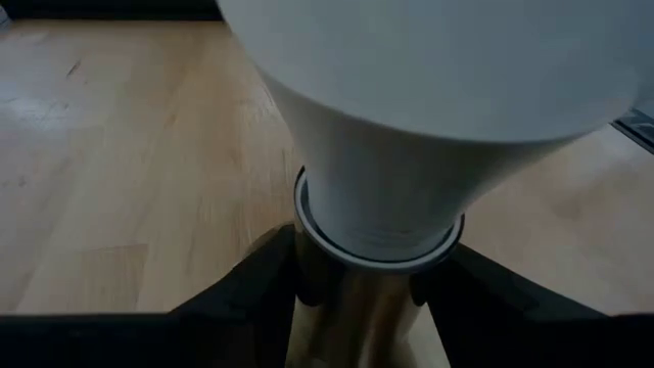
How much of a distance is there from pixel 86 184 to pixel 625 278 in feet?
0.85

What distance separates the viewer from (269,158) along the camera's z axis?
189 millimetres

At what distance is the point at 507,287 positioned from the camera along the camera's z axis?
67 mm

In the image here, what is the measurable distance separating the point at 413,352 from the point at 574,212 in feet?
0.42

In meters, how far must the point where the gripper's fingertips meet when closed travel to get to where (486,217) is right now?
0.09

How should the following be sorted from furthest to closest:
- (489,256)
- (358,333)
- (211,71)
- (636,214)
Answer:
(211,71), (636,214), (489,256), (358,333)

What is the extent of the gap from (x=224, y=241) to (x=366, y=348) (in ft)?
0.26

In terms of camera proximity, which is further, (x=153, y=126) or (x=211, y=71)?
(x=211, y=71)

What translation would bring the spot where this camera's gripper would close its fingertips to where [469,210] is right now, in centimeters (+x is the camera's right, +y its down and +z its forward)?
(6.3, -0.7, 6.3)

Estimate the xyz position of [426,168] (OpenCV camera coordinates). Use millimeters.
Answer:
(13, -3, 45)

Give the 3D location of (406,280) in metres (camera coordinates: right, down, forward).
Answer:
(0.017, 0.021, 0.074)

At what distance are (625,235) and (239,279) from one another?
0.645 feet

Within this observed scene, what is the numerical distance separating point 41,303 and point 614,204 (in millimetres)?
274

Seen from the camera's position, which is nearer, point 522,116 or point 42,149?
point 522,116

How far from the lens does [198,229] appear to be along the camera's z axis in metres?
0.15

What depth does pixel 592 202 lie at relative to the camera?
0.599ft

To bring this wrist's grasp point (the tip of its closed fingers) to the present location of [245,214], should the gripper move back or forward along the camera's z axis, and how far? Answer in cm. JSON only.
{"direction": "forward", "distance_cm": 5.0}

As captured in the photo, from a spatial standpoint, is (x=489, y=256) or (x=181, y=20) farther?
(x=181, y=20)

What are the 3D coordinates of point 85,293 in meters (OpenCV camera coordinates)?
(-0.092, 0.040, 0.123)

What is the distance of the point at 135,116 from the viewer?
0.21 meters

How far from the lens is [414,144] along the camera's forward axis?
4.1 cm

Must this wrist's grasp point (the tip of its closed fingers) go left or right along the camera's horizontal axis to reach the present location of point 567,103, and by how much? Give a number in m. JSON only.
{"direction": "right", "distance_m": 0.019}

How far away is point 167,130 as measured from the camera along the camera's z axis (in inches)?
7.82

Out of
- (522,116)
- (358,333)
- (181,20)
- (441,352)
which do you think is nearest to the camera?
(522,116)

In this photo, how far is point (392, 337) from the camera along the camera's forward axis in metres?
0.10

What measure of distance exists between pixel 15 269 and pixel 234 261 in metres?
0.08

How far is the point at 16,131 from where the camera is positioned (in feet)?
0.61
